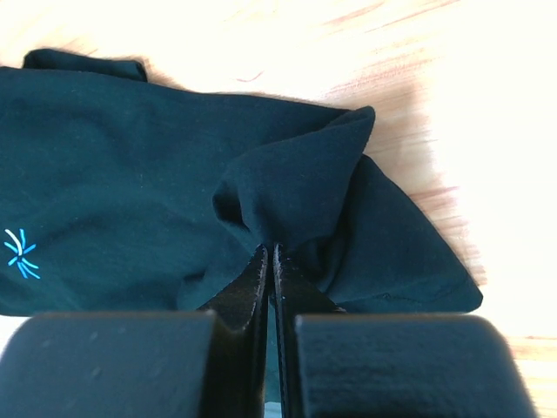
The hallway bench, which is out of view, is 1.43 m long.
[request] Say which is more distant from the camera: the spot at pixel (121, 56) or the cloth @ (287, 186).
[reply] The spot at pixel (121, 56)
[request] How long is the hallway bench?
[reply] 1.43 m
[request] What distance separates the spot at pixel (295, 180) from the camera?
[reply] Around 0.157m
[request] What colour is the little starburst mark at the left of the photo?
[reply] Light blue and white
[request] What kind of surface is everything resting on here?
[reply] It's resting on a pale surface with a wood-grain look.
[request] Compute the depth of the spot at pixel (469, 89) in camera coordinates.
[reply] Around 0.148m
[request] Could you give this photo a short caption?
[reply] Gripper over a crumpled dark garment
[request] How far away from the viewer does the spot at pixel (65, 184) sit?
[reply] Around 0.244m
